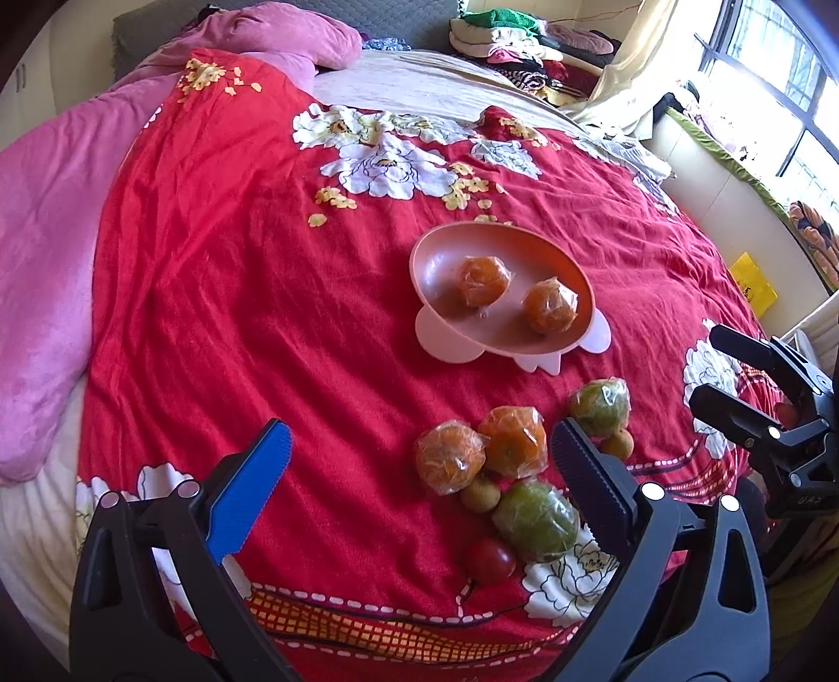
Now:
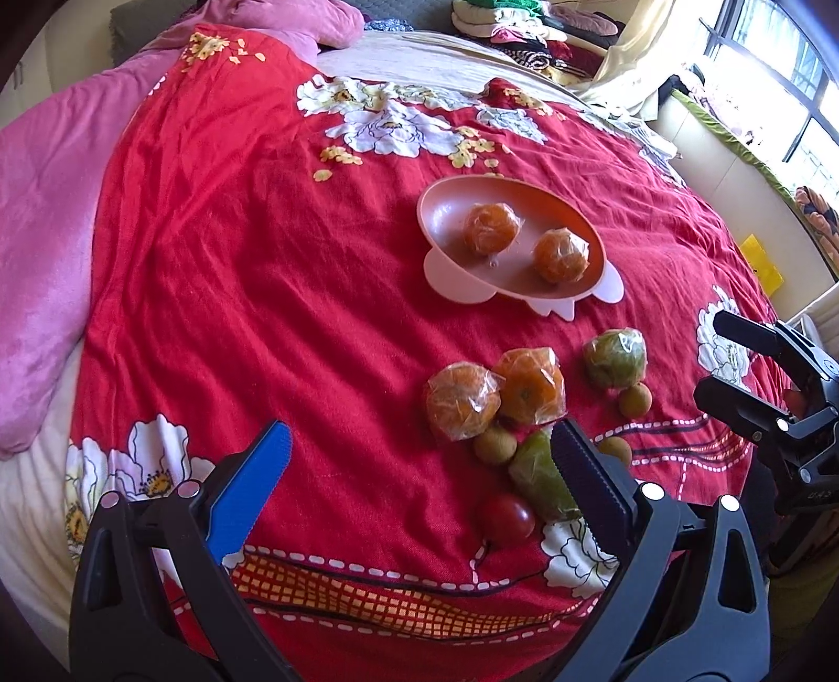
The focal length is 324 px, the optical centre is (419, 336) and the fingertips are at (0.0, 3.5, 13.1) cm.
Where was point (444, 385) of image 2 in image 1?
[432, 446]
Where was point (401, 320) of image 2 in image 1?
[393, 379]
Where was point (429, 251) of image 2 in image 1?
[420, 309]
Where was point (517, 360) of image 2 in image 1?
[502, 419]
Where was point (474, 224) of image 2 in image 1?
[465, 280]
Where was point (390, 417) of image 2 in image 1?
[383, 472]
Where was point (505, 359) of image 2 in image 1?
[491, 417]
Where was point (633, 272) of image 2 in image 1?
[621, 317]
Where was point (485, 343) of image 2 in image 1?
[473, 398]
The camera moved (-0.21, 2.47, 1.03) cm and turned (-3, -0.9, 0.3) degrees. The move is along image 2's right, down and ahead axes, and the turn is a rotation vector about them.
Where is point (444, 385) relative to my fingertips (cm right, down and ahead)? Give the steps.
Same point in image 1: (432, 446)
Lens distortion: too large to triangulate
Estimated depth ~ 15.2 cm
Right of the camera = (x - centre x) * depth / focal length = (444 - 419) * 15.2 / 324 = 1.2 cm
Down from the camera = (y - centre y) * depth / focal length = (385 - 336) * 15.2 / 324 = 2.3 cm
Offset = (right, down, depth) - fingertips = (1.2, 2.3, 15.2) - (0.0, 3.5, 13.1) = (1.2, -1.2, 2.1) cm
Between the fingers? no
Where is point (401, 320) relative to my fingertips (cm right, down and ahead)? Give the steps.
Same point in image 1: (393, 379)
Lens distortion: small
With the camera's turn undone = (393, 379) rotated by (3, 0.9, -0.3) degrees = (398, 362)
Disparity in y = 362 - 320 = 42 px
Pixels from centre = 362 - 336 = 26 px
Depth = (focal length * move down - pixels from centre * move ahead) / disparity = (324 * 2.47 - 26 * 1.03) / 42 = (800.28 - 26.78) / 42 = 773.5 / 42 = 18.4 cm
Right of the camera = (x - centre x) * depth / focal length = (401 - 419) * 18.4 / 324 = -1.0 cm
Down from the camera = (y - centre y) * depth / focal length = (320 - 336) * 18.4 / 324 = -0.9 cm
Offset = (right, down, depth) - fingertips = (-1.0, -0.9, 18.4) - (0.0, 3.5, 13.1) = (-1.0, -4.4, 5.3) cm
Between the fingers? no
